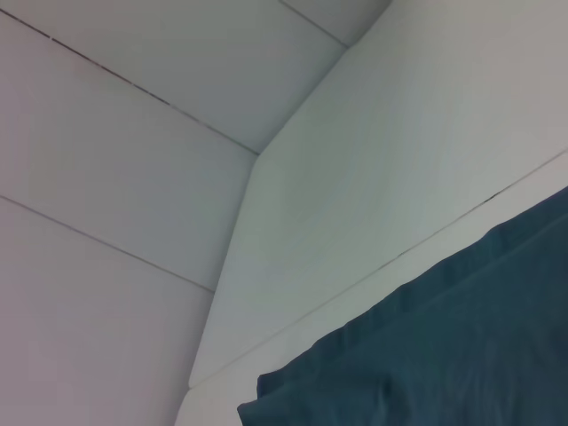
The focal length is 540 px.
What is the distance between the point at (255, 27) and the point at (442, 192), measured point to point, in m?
0.656 m
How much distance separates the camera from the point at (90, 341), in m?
0.966 m
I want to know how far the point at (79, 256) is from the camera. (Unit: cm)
101.6 cm
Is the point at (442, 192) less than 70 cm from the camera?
Yes
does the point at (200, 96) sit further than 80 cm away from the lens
Yes
